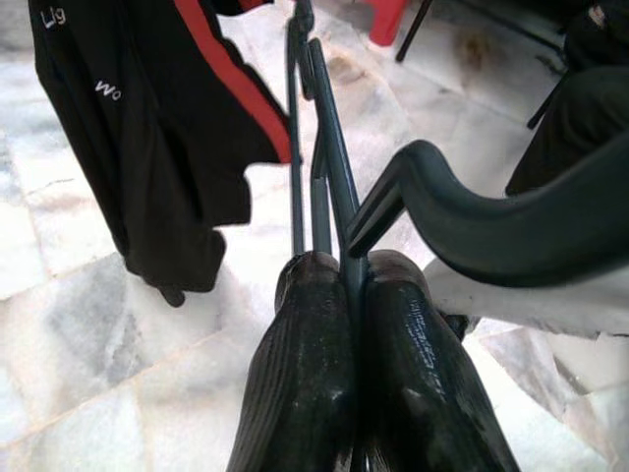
How far is pixel (535, 455) beyond pixel (392, 316) as seen from the camera in inches?
=> 28.1 inches
Which object lies further away from the lens, pixel (328, 259) or pixel (596, 423)?
=> pixel (596, 423)
How far would I have to move to get from pixel (106, 174) to pixel (535, 455) in a straight line in inches?
=> 35.2 inches
How far does pixel (573, 398) lie from the point of view of this shot in inches?
=> 32.7 inches
Compare the depth of pixel (29, 227) and pixel (106, 174); which is closer to the camera?
=> pixel (106, 174)
how far is it pixel (573, 398) to pixel (392, 316)
In inches, please.
=> 38.6 inches
